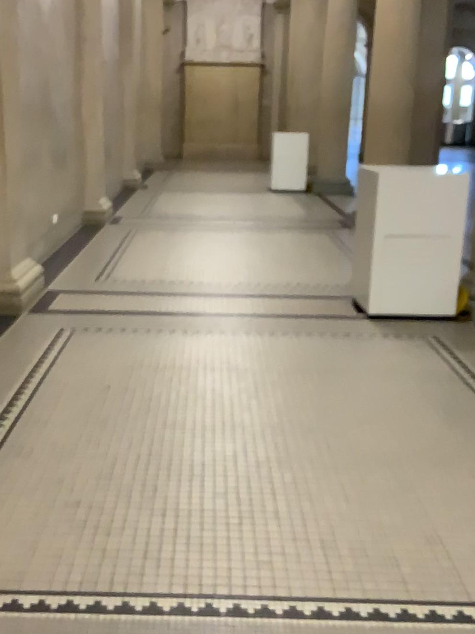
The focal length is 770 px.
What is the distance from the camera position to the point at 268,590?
7.51ft

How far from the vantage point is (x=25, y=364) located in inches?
163

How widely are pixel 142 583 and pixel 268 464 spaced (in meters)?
0.92

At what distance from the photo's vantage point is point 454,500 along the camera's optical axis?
9.41ft

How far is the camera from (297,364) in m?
4.31

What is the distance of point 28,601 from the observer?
7.22ft

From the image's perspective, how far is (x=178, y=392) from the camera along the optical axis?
3819 mm

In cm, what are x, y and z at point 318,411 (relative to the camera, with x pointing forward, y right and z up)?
(367, 38, -44)

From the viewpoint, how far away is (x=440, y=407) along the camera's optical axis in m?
3.77

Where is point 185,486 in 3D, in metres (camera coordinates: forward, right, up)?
(2.90, -0.19, -0.63)

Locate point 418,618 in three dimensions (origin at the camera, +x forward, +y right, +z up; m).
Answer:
(2.20, 0.51, -0.85)

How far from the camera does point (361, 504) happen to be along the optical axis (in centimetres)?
282

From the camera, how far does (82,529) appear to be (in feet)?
8.45
